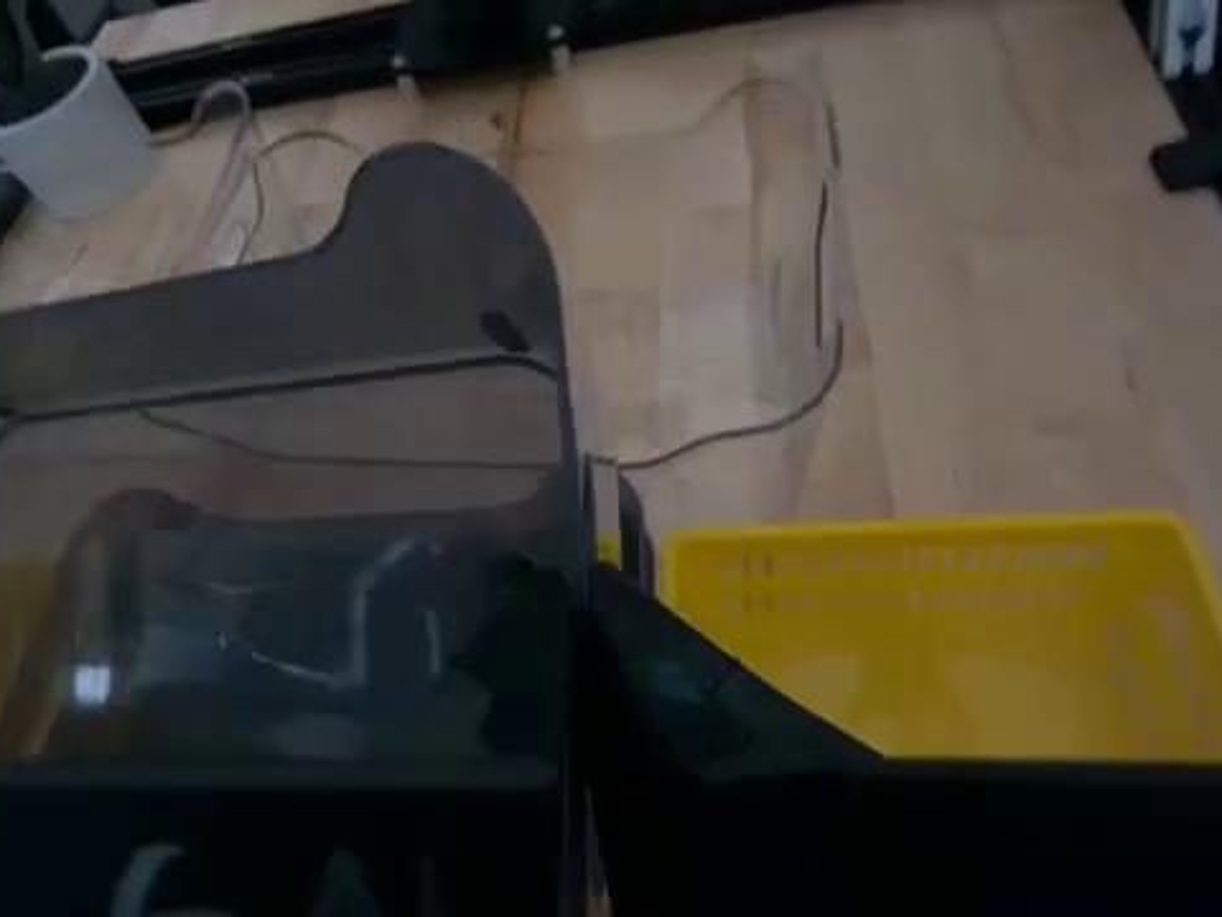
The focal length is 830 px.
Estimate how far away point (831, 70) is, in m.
0.49
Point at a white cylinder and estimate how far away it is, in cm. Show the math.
Pixel: (75, 151)
Endpoints: (13, 172), (125, 97)
Span in the image = √((125 - 13)² + (172 - 97)²) = 135 px
Actual span ≈ 9.5 cm
Depth = focal length · actual span / span in the image = 830 · 9.5 / 135 = 58.4 cm
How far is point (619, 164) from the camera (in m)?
0.49
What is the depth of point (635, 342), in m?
0.40
